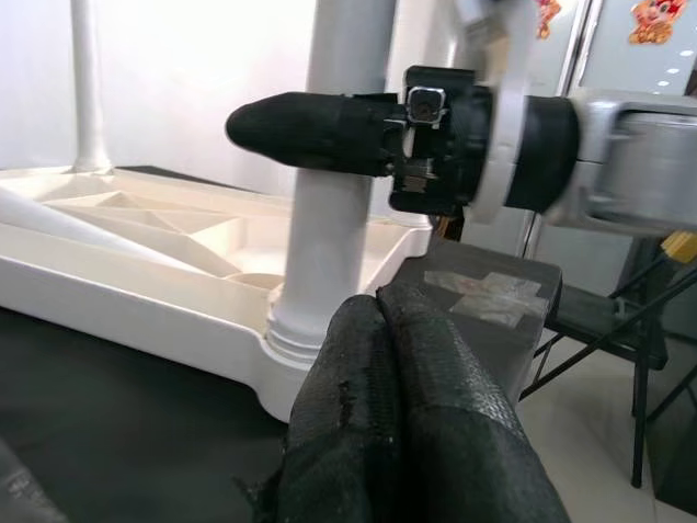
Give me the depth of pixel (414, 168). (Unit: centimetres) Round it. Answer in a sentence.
The depth is 19 centimeters.
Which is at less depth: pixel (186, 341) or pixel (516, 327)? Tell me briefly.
Pixel (186, 341).
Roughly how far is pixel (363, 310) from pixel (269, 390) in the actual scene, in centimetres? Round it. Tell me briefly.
About 19 centimeters, straight-line.
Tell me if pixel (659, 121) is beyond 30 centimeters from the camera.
No
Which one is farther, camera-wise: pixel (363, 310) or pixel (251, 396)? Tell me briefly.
Farther: pixel (251, 396)
